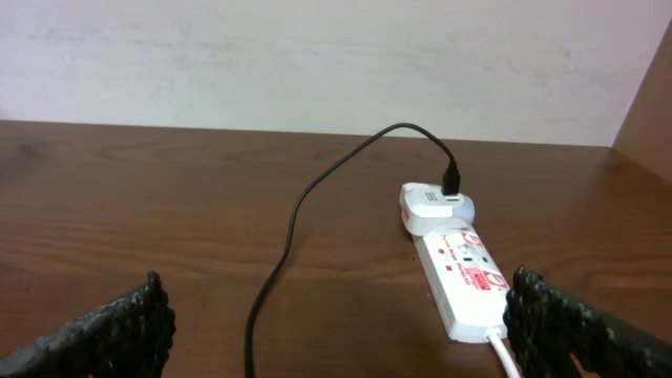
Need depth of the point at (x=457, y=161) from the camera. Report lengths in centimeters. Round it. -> 55 cm
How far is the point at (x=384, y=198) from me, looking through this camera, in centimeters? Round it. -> 44 cm
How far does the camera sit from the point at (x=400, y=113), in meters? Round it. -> 0.60 m
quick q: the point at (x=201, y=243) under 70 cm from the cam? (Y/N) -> Y
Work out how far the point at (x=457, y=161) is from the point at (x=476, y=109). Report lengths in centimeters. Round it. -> 12 cm
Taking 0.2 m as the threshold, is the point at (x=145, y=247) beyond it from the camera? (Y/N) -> Y
